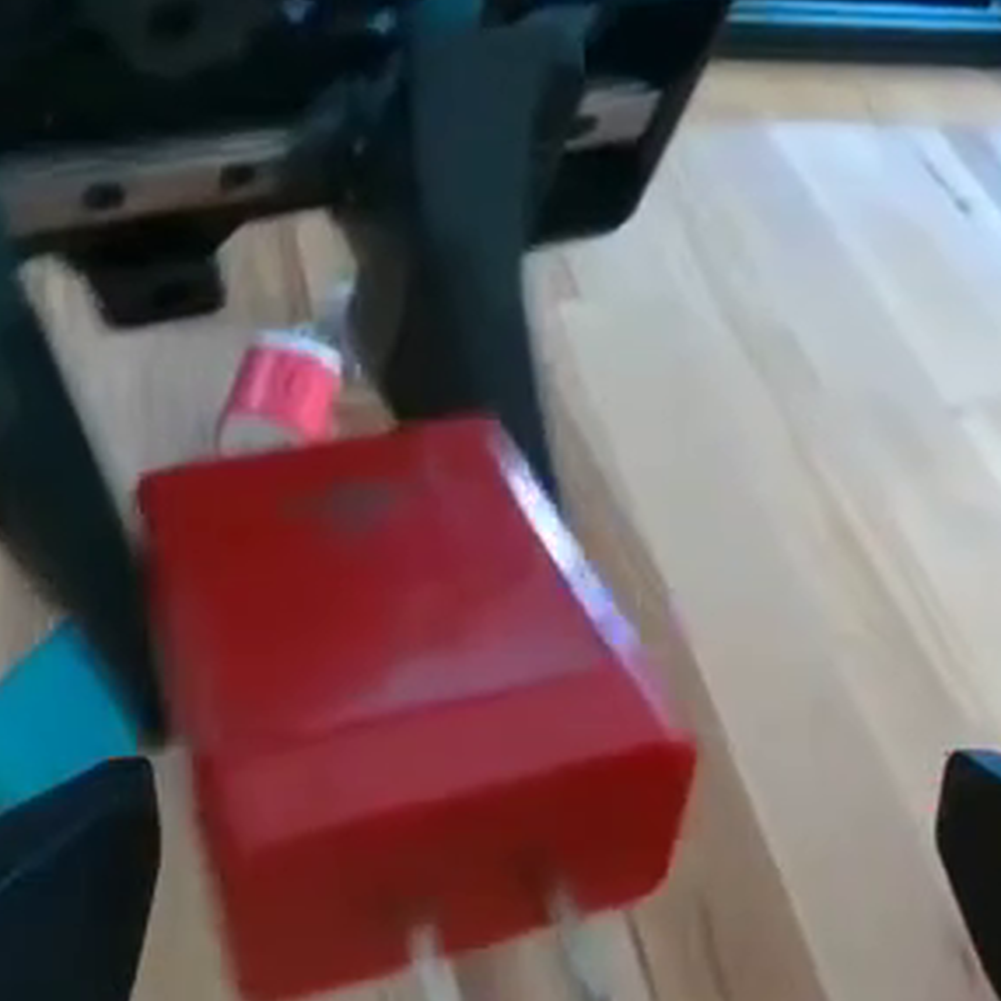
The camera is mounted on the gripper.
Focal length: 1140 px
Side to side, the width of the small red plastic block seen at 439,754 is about 42 mm.
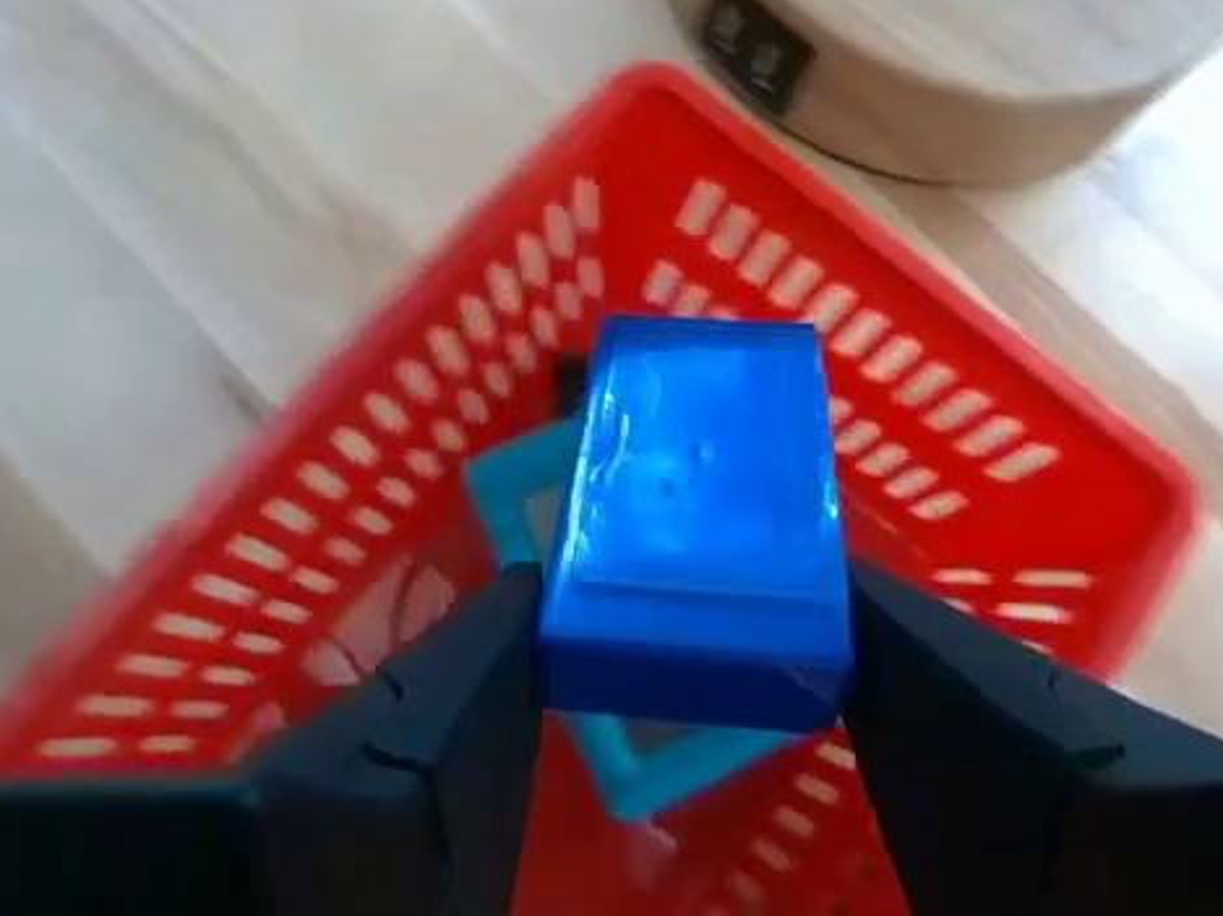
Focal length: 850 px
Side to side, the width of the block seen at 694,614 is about 33 mm.
